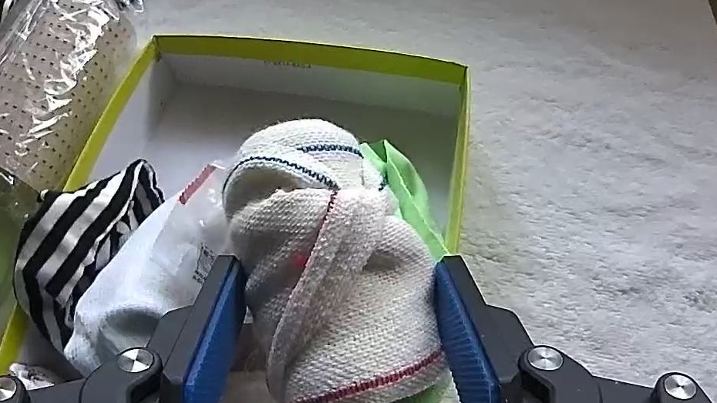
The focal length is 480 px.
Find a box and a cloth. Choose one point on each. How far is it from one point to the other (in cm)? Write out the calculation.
Box: pixel (190, 100), depth ≈ 23.1 cm
Cloth: pixel (339, 273), depth ≈ 10.2 cm
Difference in the image plane ≈ 9.0 cm
Depth difference = 23.1 - 10.2 = 12.9 cm
Total distance = sqrt(difference in the image plane^2 + depth difference^2) = sqrt(9.0^2 + 12.9^2) = 15.7 cm
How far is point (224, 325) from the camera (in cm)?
9.5
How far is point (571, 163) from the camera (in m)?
0.197
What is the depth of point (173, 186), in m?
0.206
